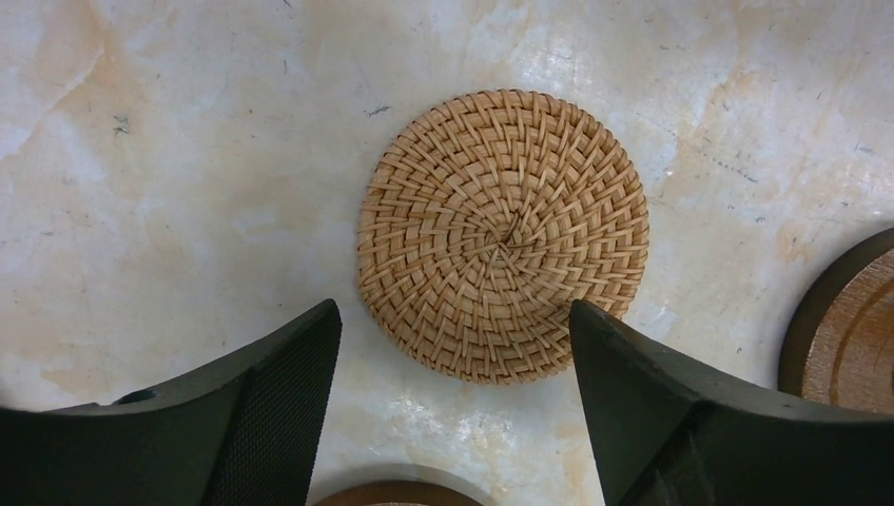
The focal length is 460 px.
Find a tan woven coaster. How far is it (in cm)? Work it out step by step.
Position in the image: (504, 226)
Edge pixels: (493, 383), (512, 90)
Size in pixels = sqrt((512 - 493)^2 + (383 - 90)^2) = 294 px
Real size ≈ 9.9 cm
Depth = focal length * real size / size in pixels = 460 * 9.9 / 294 = 15.5 cm
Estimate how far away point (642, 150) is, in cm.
15.4
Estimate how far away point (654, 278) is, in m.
0.161
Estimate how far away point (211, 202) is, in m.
0.152
